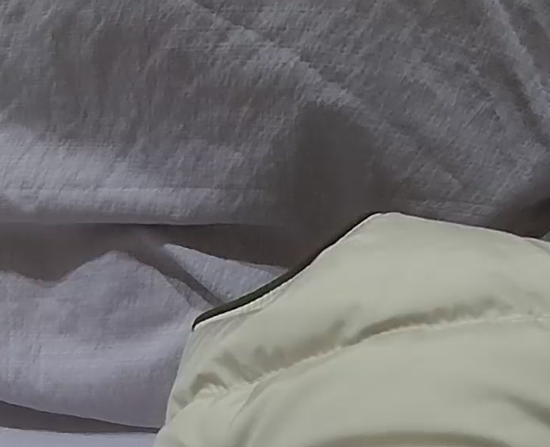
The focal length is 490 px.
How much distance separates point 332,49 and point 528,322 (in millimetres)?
122

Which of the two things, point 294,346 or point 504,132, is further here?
point 504,132

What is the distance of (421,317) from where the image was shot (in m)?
0.111

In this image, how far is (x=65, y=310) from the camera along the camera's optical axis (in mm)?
234

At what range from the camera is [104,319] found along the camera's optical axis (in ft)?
0.750

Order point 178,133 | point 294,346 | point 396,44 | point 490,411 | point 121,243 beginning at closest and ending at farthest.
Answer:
point 490,411, point 294,346, point 396,44, point 178,133, point 121,243

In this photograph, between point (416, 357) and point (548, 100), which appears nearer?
point (416, 357)

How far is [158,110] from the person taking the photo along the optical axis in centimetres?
19.9

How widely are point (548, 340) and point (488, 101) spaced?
0.120 meters

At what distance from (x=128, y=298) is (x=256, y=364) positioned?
0.122 metres

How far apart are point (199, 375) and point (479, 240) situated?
0.284 ft

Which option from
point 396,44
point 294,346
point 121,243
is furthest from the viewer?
point 121,243

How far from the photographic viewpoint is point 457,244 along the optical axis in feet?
0.409

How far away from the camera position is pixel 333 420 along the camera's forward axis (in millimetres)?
100

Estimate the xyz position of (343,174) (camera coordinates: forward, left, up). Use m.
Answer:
(0.193, -0.027, 0.020)

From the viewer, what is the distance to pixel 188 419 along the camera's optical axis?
12.5cm

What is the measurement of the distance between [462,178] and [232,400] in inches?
5.12

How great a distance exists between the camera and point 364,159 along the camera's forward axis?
0.621ft

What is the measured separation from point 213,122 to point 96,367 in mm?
130

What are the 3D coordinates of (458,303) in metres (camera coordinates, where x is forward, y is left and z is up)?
(0.110, -0.044, -0.019)

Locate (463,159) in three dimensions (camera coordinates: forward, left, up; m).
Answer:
(0.189, -0.075, 0.028)

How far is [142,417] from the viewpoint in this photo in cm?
22.8

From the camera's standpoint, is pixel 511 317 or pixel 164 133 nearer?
pixel 511 317
